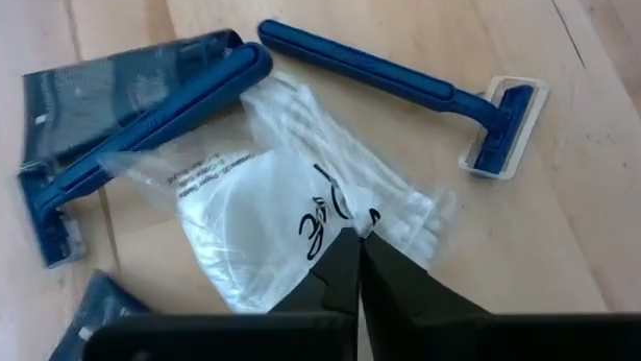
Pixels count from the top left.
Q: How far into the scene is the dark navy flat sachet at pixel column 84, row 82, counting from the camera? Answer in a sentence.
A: The dark navy flat sachet at pixel column 84, row 82 is at a depth of 13.5 cm.
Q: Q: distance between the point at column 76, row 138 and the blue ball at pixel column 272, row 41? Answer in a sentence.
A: I can't see the blue ball here.
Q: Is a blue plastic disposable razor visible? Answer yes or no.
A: Yes
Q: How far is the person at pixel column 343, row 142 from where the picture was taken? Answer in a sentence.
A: The camera can't see the person from here.
